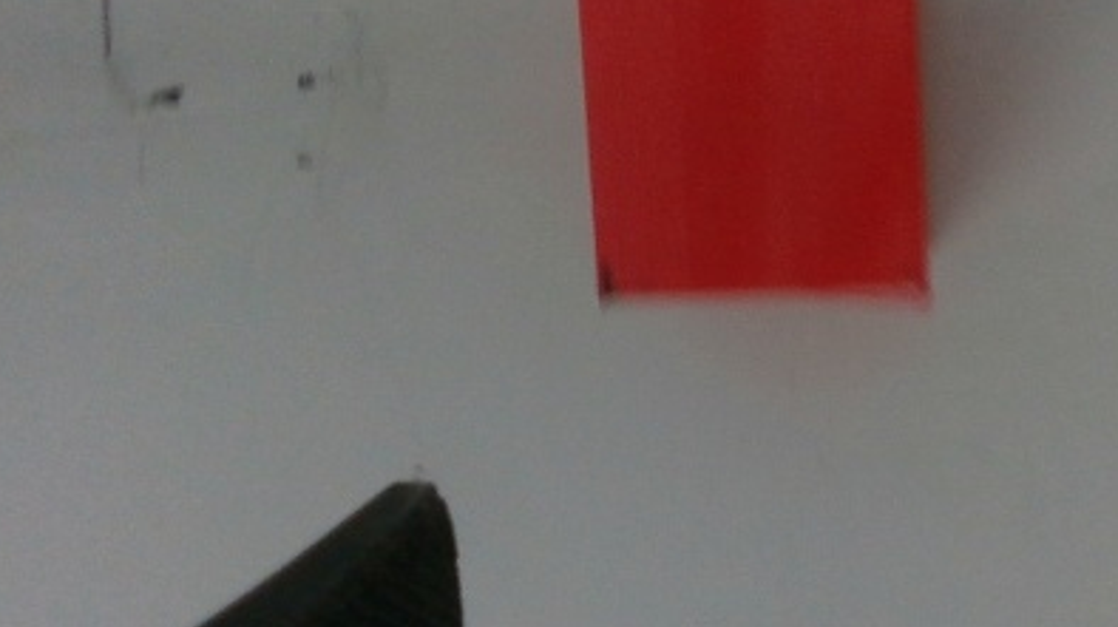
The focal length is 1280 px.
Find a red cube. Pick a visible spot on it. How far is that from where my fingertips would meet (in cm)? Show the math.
Where the fingertips would meet: pixel (832, 605), depth ≈ 11.9 cm
Red cube: pixel (753, 120), depth ≈ 18.4 cm
Ahead = object depth − fingertip depth = 18.4 − 11.9 = 6.5 cm
Right of the fingertips ≈ -0.7 cm
Down from the fingertips ≈ -5.2 cm
Straight-line distance = √(ahead² + right² + down²) = √(6.5² + (-0.7)² + (-5.2)²) = 8.4 cm
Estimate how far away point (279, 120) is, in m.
0.251
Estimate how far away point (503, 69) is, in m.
0.246
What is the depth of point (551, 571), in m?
0.253
